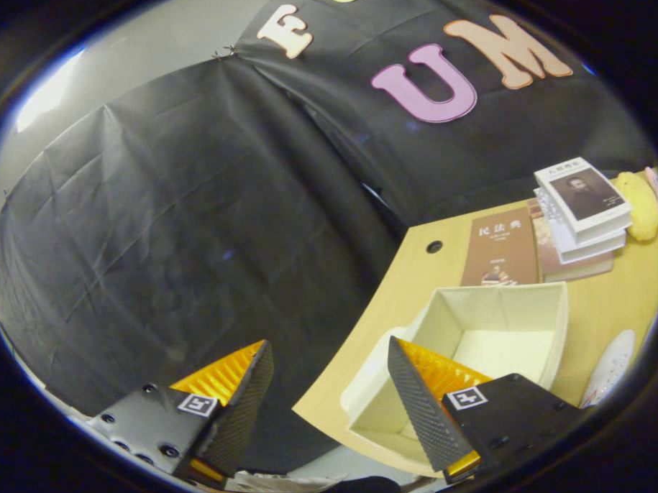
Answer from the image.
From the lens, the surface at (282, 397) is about 63 centimeters away.
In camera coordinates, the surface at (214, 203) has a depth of 65 centimeters.
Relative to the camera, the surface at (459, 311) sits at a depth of 33 centimeters.
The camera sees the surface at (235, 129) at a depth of 69 centimeters.
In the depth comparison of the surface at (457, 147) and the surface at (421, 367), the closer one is the surface at (421, 367).
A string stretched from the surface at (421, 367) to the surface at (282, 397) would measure 76 centimeters.
